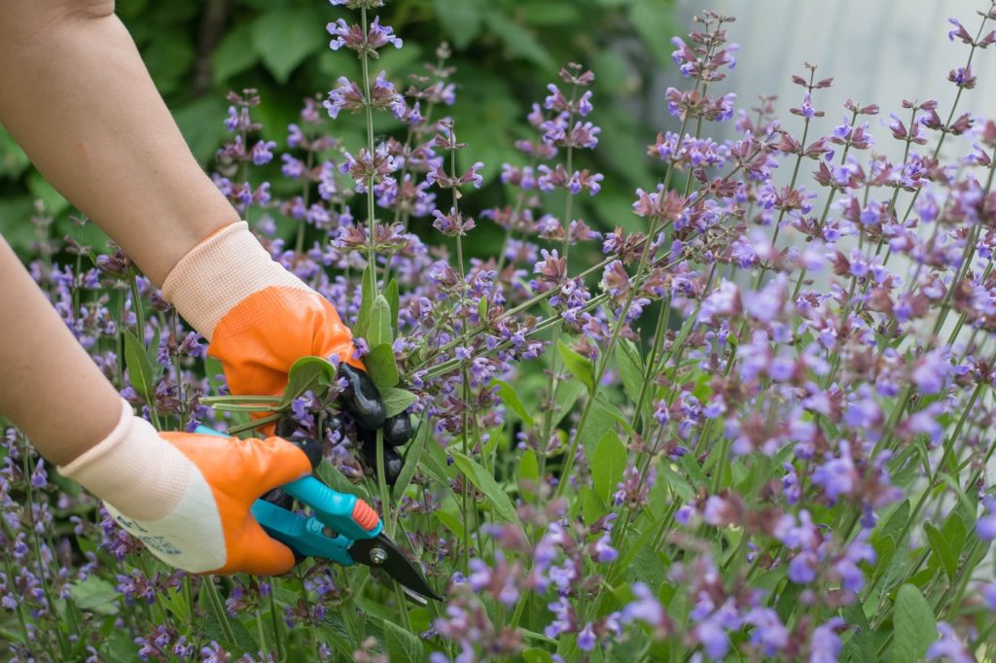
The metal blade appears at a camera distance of 105 cm.
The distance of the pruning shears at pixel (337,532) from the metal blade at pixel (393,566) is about 4 cm.
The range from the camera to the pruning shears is 104 cm.
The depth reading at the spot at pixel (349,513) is 101 cm.
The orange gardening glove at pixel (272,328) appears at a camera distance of 112 cm.
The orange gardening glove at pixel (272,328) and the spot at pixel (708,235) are 29 cm apart.
